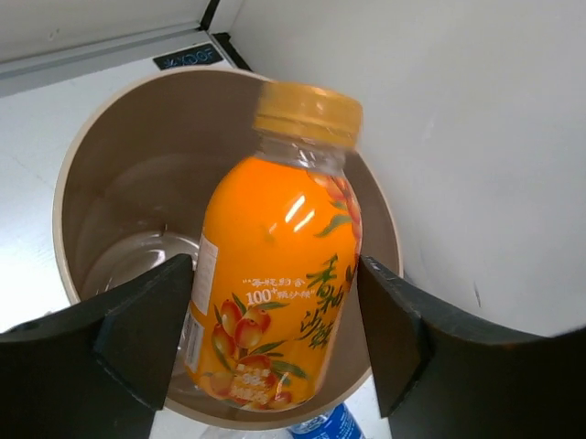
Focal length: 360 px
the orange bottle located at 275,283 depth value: 11.7 centimeters
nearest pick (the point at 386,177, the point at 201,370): The point at 201,370
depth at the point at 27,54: 41.0 centimeters
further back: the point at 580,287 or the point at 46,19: The point at 580,287
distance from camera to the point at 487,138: 45.4 centimeters
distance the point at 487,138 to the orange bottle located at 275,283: 44.5 centimeters
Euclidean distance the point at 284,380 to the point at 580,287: 52.9 centimeters
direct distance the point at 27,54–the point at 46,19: 4.8 centimeters
